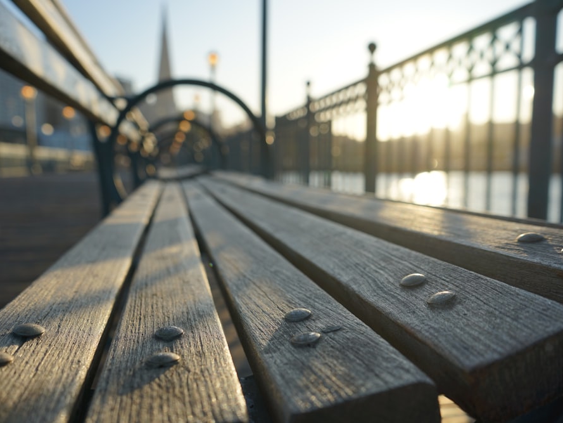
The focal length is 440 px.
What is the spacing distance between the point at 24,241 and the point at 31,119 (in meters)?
22.6

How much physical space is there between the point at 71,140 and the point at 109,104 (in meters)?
49.8

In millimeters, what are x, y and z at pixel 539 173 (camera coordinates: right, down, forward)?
(1346, -199, 2339)

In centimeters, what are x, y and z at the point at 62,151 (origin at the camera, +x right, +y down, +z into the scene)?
(-1705, -463, 3433)

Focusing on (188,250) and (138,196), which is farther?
(138,196)

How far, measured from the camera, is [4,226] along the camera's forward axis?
5008 millimetres

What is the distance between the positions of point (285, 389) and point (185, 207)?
7.31 feet

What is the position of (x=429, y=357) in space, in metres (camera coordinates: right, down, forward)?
(0.20, 0.20, 0.60)

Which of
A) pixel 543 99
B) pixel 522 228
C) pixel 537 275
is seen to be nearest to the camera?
pixel 537 275

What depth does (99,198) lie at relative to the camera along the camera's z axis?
27.5 feet

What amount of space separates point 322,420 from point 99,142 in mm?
3717

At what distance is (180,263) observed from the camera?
1168 mm

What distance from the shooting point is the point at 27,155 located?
984 inches

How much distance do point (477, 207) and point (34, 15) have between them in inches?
368

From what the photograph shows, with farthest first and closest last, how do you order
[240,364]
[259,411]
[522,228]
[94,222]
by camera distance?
[94,222] → [240,364] → [522,228] → [259,411]

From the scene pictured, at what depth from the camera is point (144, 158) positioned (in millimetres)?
9150

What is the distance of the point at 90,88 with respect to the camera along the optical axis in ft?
9.75

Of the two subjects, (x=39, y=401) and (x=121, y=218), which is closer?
(x=39, y=401)

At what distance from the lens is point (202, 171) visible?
7.46m

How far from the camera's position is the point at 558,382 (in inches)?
22.9

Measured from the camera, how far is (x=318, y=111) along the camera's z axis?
16.9 feet

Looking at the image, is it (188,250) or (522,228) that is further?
(188,250)

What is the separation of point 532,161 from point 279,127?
4.97 meters
